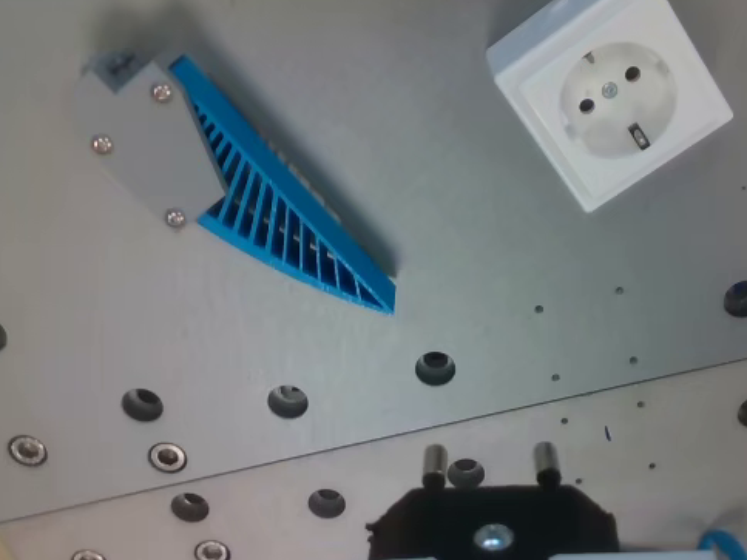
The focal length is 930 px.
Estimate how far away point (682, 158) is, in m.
0.381
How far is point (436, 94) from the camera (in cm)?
36.6
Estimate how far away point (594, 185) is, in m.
0.334
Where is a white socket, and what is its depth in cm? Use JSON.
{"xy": [601, 73], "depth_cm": 32.8}
